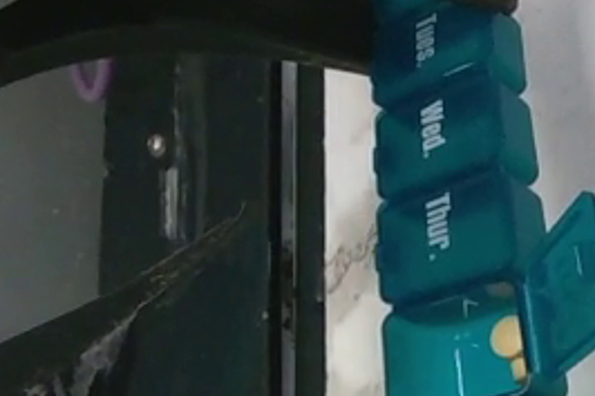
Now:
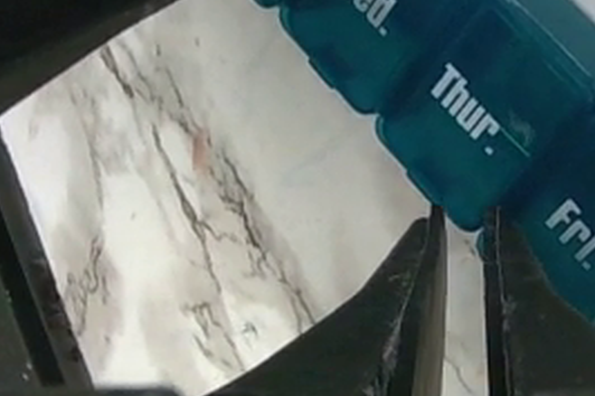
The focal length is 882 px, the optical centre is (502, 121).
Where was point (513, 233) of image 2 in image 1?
on the gripper
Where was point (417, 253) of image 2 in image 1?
on the gripper
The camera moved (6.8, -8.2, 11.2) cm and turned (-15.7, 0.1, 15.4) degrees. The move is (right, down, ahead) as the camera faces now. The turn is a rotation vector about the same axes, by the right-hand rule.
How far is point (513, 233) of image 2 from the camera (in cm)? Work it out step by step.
Match in image 1: it moves with the camera, so can't triangulate
Estimated depth ≈ 13.1 cm
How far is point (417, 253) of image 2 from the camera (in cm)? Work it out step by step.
Match in image 1: it moves with the camera, so can't triangulate
Estimated depth ≈ 12.3 cm
